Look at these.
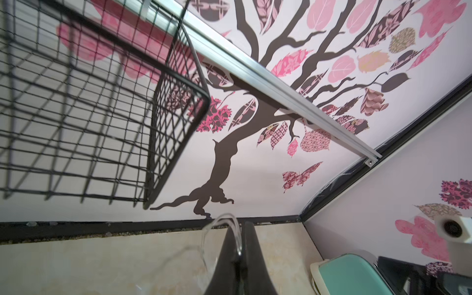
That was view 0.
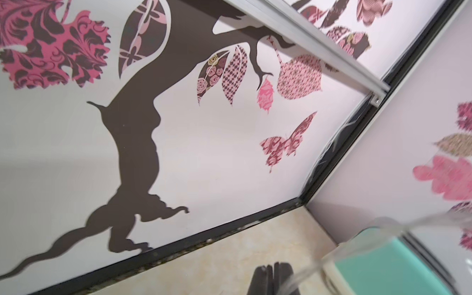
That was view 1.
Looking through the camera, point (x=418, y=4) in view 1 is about 48.9 cm away.
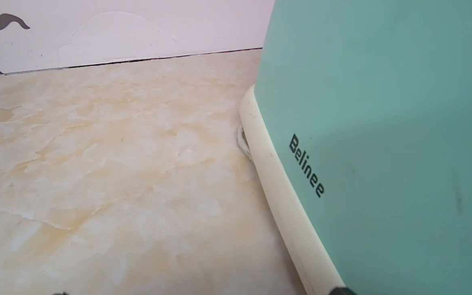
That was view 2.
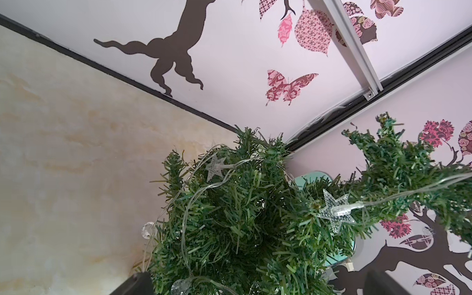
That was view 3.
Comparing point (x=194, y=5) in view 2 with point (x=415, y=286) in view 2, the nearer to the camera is point (x=415, y=286) in view 2.
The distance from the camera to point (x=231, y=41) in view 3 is 57.3 cm.
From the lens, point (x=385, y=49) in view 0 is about 35.6 cm away.
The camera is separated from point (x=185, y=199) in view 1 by 47.2 cm.
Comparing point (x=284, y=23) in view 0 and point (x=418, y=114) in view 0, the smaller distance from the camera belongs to point (x=284, y=23) in view 0.
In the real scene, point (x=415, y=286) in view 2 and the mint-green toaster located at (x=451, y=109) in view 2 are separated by 6.3 cm, point to point.
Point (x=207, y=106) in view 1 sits 35.8 cm from the camera.
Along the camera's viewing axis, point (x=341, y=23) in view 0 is 28.2 cm out.
